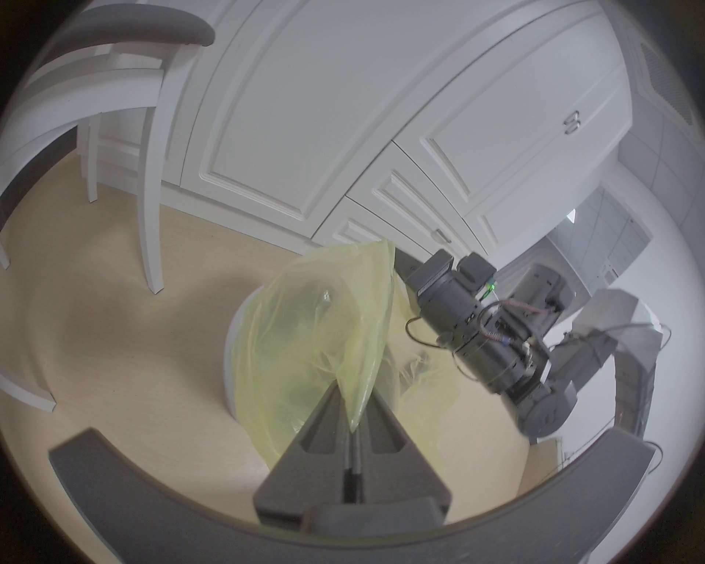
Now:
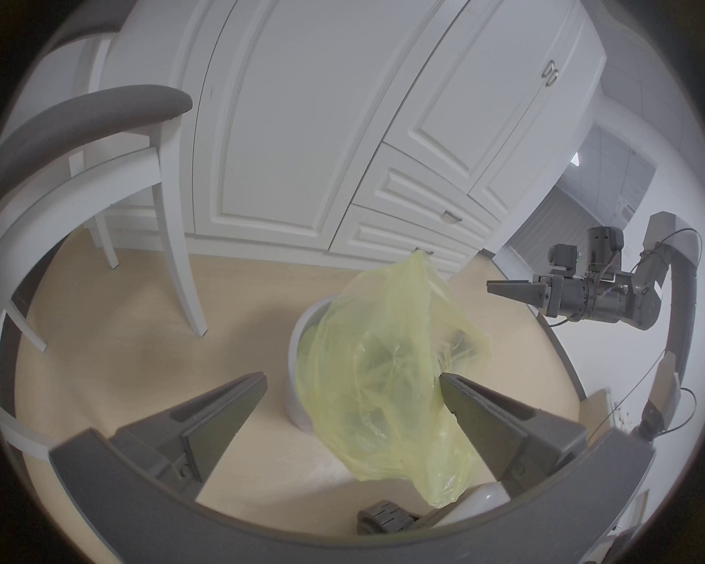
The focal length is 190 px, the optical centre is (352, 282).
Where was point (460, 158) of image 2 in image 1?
[464, 180]
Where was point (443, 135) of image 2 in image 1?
[453, 152]
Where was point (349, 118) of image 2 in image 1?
[365, 109]
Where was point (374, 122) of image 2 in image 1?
[389, 119]
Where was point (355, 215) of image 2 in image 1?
[346, 209]
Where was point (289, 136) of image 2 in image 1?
[301, 110]
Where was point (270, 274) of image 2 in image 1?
[244, 249]
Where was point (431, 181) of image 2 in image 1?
[430, 195]
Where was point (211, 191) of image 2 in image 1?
[207, 145]
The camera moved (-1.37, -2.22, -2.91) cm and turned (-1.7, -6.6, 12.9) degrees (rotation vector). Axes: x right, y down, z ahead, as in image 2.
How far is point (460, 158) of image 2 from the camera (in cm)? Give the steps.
Match in image 1: (464, 180)
Lens distortion: too large to triangulate
Depth by eye ≈ 46.3 cm
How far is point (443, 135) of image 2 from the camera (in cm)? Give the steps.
Match in image 1: (453, 152)
Lens distortion: too large to triangulate
Depth by eye ≈ 40.0 cm
